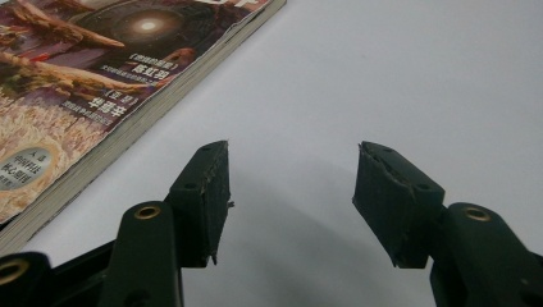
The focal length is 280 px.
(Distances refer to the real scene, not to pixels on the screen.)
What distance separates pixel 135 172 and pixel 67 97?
56mm

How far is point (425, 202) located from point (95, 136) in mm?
133

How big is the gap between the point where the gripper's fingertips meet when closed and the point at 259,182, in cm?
2.4

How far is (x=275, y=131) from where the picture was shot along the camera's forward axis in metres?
0.150

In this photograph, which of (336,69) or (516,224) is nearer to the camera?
(516,224)

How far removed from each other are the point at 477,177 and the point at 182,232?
0.142 metres

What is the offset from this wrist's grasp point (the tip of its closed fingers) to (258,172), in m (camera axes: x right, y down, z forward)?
(-0.015, 0.002, 0.021)

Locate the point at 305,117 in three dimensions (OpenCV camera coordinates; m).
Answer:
(0.019, -0.020, 0.158)

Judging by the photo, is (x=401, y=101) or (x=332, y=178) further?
(x=401, y=101)

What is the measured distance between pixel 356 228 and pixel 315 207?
0.019m

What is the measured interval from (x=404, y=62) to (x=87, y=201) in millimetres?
207

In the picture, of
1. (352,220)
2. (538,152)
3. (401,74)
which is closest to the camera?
(352,220)

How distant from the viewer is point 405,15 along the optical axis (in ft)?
0.773

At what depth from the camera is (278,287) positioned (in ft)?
0.338

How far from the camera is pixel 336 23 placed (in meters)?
0.222

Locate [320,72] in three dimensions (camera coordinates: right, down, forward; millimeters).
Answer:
(33, -53, 183)

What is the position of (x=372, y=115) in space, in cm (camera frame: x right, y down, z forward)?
(5.8, -2.2, 16.0)

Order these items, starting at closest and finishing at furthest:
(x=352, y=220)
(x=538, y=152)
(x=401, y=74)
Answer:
1. (x=352, y=220)
2. (x=538, y=152)
3. (x=401, y=74)

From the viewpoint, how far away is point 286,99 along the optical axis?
166 millimetres

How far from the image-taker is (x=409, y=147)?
0.147m

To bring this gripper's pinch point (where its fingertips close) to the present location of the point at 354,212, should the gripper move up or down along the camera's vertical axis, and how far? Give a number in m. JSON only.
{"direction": "down", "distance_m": 0.020}

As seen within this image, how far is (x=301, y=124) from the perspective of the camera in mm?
154

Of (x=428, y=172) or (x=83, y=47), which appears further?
(x=83, y=47)

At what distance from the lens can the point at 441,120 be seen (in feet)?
0.525

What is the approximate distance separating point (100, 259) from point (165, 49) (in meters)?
0.141

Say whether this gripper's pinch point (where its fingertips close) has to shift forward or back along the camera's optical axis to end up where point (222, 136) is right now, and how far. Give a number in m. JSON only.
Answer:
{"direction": "forward", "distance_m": 0.034}

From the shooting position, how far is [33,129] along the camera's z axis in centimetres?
12.9
